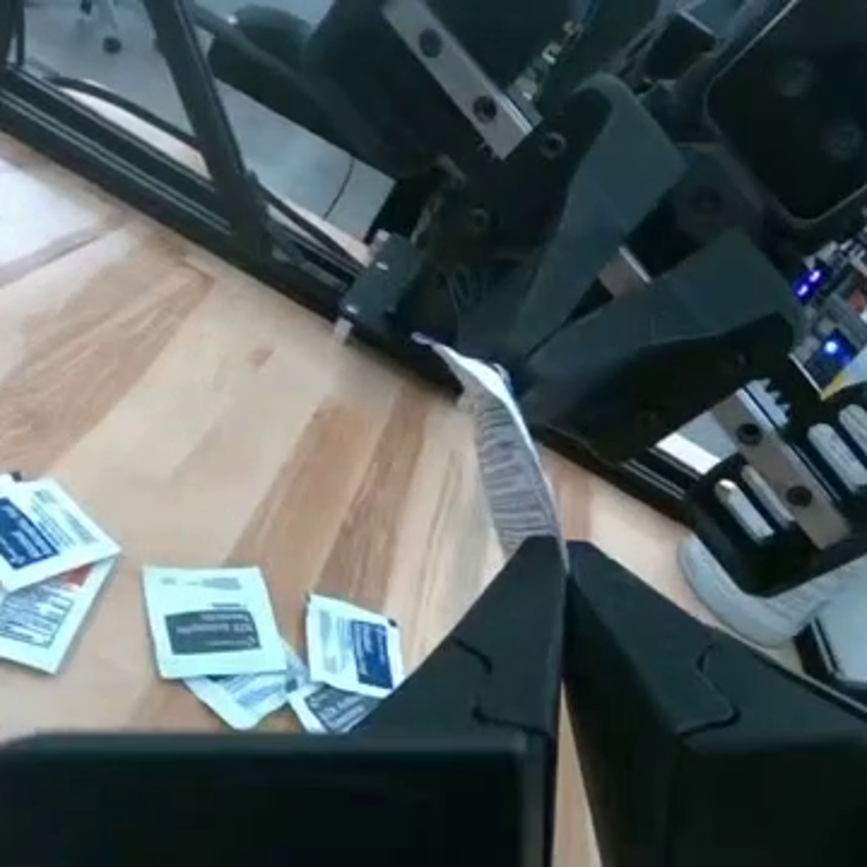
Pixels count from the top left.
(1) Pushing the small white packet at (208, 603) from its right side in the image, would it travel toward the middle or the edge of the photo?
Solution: The edge.
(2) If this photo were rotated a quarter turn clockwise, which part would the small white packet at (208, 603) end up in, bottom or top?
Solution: Top.
